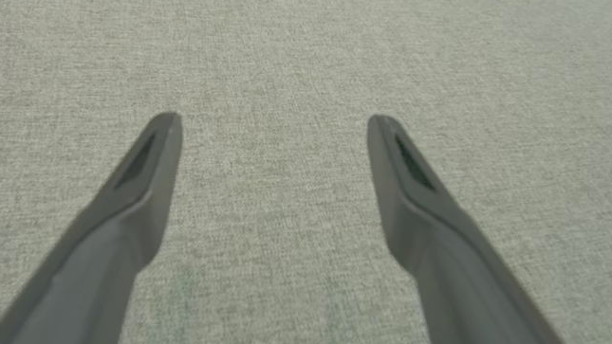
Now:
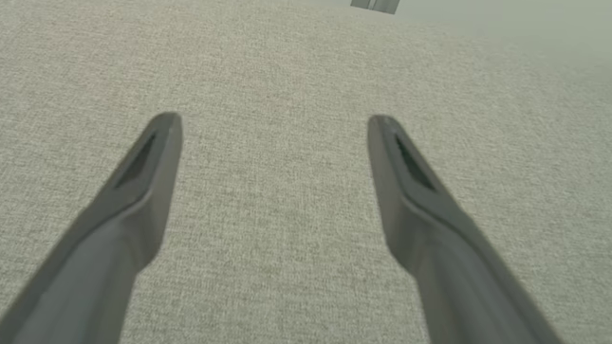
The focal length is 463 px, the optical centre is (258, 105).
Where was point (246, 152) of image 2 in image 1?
out of view
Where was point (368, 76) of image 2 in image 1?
[177, 34]
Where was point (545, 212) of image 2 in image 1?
hidden
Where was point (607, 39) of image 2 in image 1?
out of view
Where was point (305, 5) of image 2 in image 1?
out of view
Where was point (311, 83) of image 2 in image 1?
[79, 65]
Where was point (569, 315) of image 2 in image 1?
out of view
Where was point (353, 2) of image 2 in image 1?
out of view
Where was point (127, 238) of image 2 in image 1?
on the gripper
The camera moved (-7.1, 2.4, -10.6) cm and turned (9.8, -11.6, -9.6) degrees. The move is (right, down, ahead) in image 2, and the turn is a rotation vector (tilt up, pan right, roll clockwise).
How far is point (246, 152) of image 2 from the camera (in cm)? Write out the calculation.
In image 1: out of view, so can't triangulate
Depth by eye ≈ 25.3 cm
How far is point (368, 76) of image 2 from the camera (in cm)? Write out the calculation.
In image 1: (177, 34)
Lens distortion: small
Without the rotation = (177, 34) rotated by (-9.8, 11.6, 9.6) degrees = (278, 110)
Parallax in x = 278 - 368 = -90 px
Pixels from centre = 278 - 258 = 20 px
Depth = (focal length * move right - pixels from centre * move ahead) / parallax = (463 * (-7.1) - 20 * (-10.6)) / (-90) = (-3287.3 - (-212)) / (-90) = -3075.3 / (-90) = 34.2 cm
